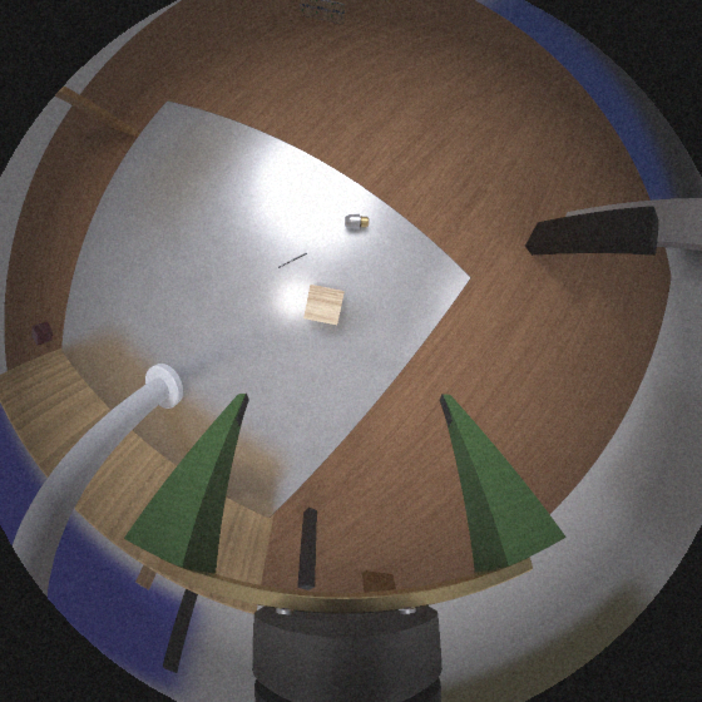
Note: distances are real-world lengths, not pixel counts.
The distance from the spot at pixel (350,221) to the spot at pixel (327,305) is 13.0 cm.
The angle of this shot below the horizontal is 74 deg.
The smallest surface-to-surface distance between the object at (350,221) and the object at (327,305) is 9.5 cm.
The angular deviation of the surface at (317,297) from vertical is 90 deg.
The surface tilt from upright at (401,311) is 90 deg.
